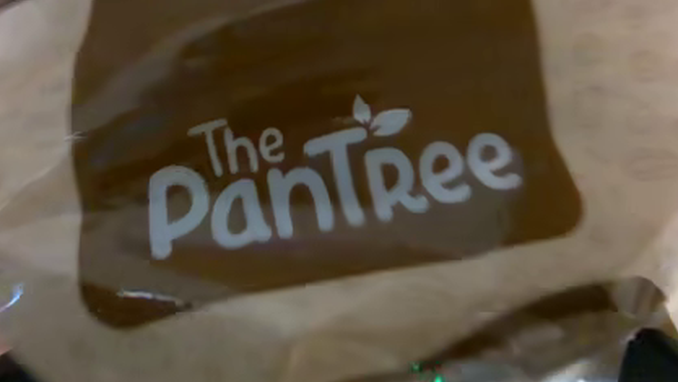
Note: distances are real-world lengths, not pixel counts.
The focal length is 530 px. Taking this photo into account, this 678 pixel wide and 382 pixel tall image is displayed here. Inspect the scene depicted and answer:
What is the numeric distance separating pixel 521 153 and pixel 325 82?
29mm

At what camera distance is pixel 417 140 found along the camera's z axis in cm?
7.3

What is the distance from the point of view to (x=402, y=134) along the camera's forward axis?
73mm

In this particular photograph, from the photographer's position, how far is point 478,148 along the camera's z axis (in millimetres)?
73

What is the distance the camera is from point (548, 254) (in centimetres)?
7.8

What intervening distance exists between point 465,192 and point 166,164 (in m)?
0.044

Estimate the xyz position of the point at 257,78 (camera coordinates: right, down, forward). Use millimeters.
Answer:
(-12, -16, 78)

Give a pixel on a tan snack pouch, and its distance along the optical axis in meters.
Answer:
(327,189), 0.074 meters

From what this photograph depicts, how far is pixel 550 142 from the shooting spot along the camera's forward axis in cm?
7.5

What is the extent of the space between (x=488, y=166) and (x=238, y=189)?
36 mm

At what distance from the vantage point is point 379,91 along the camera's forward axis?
0.241 ft

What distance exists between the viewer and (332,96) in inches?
2.93

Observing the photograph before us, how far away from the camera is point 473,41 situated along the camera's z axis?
7.4 centimetres

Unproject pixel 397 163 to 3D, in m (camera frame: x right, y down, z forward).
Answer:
(0.008, -0.004, 0.073)
